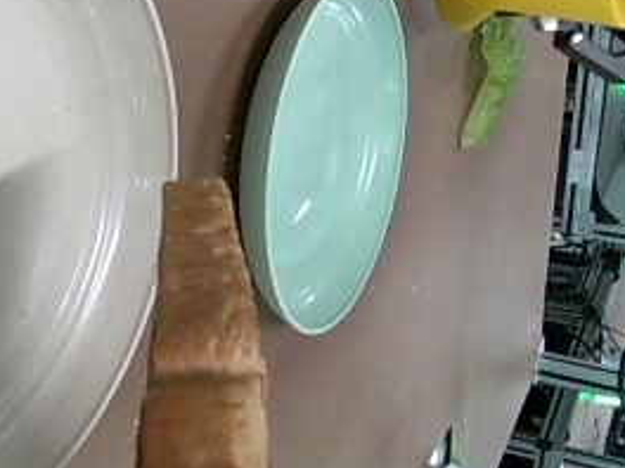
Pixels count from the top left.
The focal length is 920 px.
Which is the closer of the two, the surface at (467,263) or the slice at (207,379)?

The slice at (207,379) is closer.

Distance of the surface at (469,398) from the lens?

It's 110.1 cm away.

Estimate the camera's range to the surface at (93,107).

It's roughly 31.9 cm from the lens.

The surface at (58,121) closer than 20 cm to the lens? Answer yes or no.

No.

